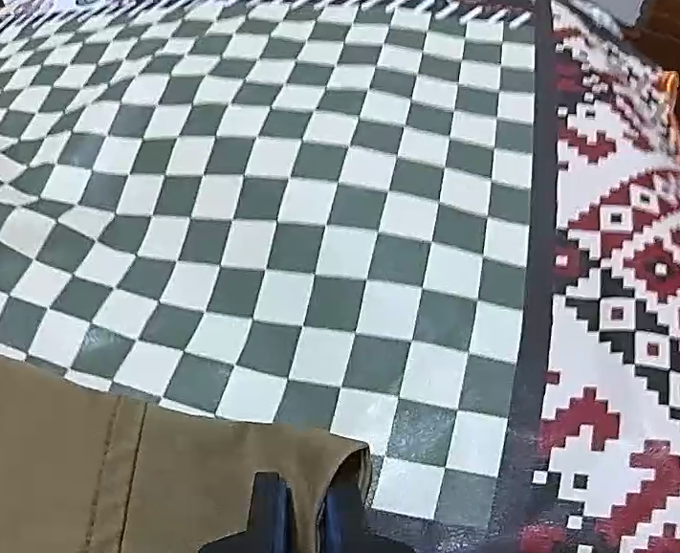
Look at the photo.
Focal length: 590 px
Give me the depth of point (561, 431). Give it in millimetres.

~127 millimetres

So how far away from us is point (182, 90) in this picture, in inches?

~8.2 inches

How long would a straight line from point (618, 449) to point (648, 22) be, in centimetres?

~56.7 centimetres

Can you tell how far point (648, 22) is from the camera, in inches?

~20.3 inches

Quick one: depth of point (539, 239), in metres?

~0.162 metres

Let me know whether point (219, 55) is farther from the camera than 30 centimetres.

Nope

